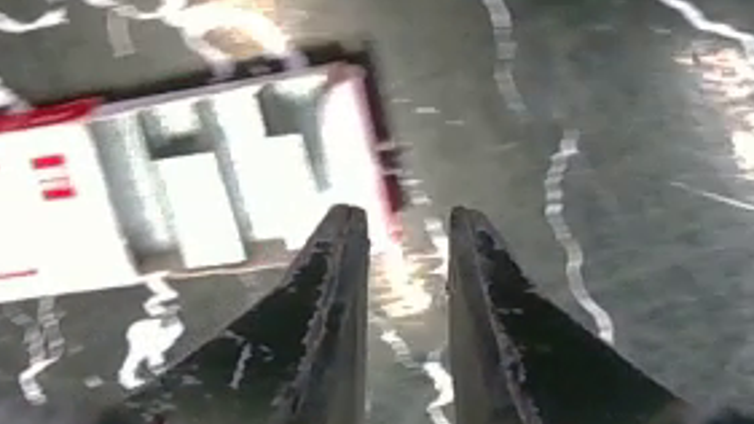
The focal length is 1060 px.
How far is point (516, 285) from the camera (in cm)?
11.3
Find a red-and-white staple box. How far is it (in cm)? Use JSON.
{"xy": [92, 199], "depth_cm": 21.7}
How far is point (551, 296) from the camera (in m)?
0.227
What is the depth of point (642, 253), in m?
0.221
